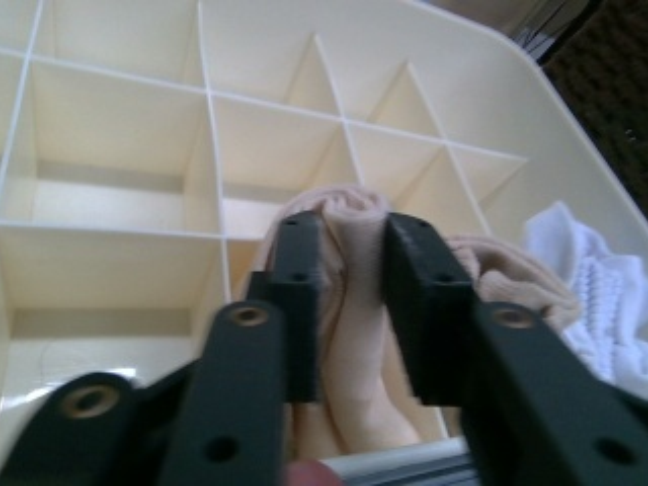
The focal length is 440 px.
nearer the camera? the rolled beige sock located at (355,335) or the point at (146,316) the rolled beige sock located at (355,335)
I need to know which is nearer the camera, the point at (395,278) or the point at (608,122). the point at (395,278)
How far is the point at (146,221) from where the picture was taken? ~17.3 centimetres
